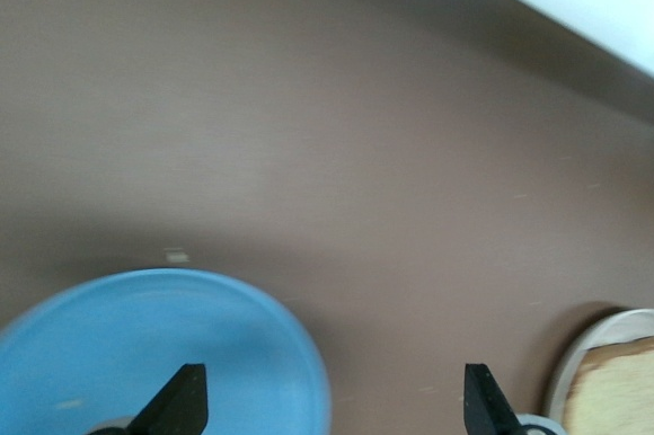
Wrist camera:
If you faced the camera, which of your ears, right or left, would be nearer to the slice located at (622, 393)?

left

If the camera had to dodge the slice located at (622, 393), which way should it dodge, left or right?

left

